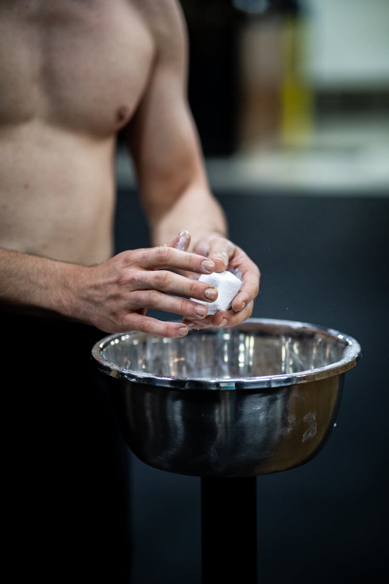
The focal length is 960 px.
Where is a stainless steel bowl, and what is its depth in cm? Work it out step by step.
Location: (226, 396)
Edge pixels: (112, 403), (341, 389)
Apparent size = sqrt((341 - 112)^2 + (403 - 389)^2) = 229 px
Physical size: about 27.2 cm
Depth = focal length * physical size / apparent size = 960 * 27.2 / 229 = 114.0 cm
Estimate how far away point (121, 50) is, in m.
1.709
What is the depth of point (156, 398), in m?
1.122
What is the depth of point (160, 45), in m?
1.815
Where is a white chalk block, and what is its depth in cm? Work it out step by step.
Location: (223, 288)
Edge pixels: (212, 313), (227, 270)
Apparent size = sqrt((227 - 212)^2 + (313 - 270)^2) = 46 px
Physical size: about 5.9 cm
Depth = focal length * physical size / apparent size = 960 * 5.9 / 46 = 123.1 cm
